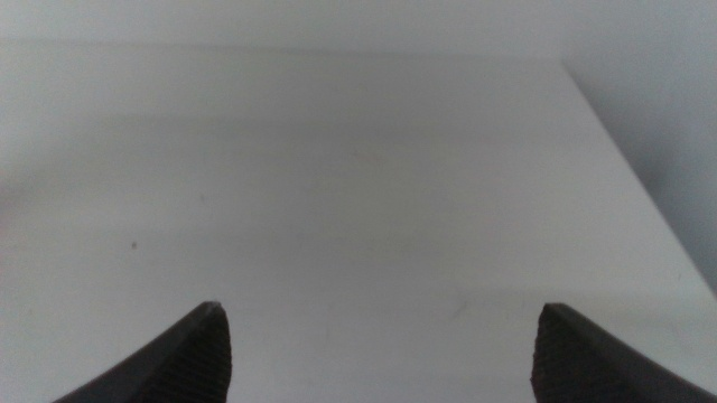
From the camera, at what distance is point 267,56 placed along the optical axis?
59.0cm

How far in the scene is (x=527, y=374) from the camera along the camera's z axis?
0.901 ft

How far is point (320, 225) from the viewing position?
1.191ft

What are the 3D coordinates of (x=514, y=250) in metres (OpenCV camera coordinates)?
(0.107, 0.034, 0.350)

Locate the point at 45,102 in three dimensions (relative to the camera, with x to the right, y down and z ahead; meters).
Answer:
(-0.296, -0.094, 0.480)

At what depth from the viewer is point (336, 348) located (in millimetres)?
282

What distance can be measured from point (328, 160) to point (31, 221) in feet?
0.723

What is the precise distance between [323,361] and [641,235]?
25.0 cm

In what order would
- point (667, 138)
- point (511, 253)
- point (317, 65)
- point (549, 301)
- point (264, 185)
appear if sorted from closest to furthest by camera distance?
1. point (549, 301)
2. point (511, 253)
3. point (264, 185)
4. point (317, 65)
5. point (667, 138)

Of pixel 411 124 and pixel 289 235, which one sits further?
pixel 411 124

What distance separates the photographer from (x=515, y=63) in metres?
0.609

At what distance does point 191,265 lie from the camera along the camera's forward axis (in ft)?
1.072

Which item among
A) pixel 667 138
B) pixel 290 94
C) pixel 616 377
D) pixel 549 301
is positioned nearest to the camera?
pixel 616 377

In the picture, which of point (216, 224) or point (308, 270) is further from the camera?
point (216, 224)

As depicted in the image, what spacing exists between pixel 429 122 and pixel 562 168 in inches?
5.05

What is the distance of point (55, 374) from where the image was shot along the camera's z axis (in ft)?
0.864

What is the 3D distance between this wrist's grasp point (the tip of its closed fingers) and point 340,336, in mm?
177

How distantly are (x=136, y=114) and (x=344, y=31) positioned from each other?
0.256 metres

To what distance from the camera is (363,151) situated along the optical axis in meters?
0.443

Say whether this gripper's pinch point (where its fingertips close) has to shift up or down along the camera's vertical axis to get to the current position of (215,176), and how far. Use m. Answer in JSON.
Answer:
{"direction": "up", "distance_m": 0.052}

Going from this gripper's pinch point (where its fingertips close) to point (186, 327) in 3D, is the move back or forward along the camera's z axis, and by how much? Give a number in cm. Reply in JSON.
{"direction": "back", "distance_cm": 2.0}

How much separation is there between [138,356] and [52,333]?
0.240m

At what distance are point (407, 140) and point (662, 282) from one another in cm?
22.8

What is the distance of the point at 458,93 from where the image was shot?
1.774 ft

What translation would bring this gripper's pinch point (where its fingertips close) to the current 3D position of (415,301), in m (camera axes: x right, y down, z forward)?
(0.028, 0.030, 0.192)

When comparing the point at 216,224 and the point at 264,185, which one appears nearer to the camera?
the point at 216,224

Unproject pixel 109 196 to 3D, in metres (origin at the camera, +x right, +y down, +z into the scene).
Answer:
(-0.186, -0.004, 0.378)
